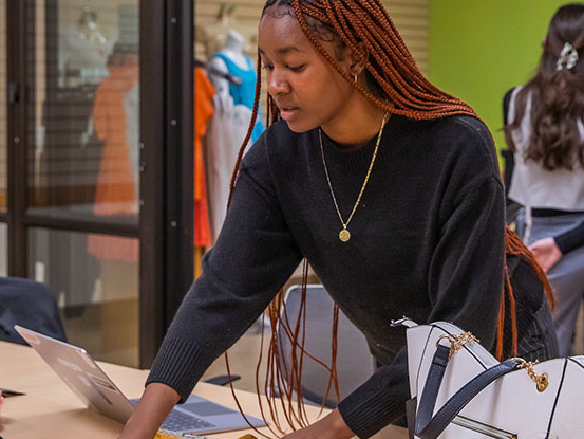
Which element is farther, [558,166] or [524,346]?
[558,166]

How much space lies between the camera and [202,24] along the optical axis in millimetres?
7407

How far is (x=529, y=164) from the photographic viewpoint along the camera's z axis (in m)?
3.71

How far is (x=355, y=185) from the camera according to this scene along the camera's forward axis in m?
1.72

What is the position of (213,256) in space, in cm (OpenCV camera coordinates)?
(-12, 6, 179)

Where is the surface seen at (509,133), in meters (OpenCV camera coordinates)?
(0.73, -0.29, 3.75)

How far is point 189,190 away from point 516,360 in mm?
2941

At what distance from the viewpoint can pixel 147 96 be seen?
13.5 feet

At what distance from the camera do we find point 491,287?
1566mm

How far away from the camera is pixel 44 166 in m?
4.96

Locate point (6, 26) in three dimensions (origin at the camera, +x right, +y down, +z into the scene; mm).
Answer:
(-1269, -857, 5100)

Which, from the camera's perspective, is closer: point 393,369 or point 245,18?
point 393,369

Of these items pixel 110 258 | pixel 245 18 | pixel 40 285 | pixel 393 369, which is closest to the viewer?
pixel 393 369

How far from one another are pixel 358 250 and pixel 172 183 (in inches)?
97.8

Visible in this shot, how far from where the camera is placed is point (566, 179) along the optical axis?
11.9ft

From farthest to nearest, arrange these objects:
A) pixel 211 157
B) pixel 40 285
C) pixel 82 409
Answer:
pixel 211 157, pixel 40 285, pixel 82 409

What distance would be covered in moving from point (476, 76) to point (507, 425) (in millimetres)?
8366

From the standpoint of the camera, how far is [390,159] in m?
1.70

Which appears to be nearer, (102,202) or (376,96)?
(376,96)

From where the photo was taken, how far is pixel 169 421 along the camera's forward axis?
6.48 ft

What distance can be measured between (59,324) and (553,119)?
1.66 metres

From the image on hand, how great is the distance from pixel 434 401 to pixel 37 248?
387 cm

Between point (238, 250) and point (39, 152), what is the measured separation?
3.40 m
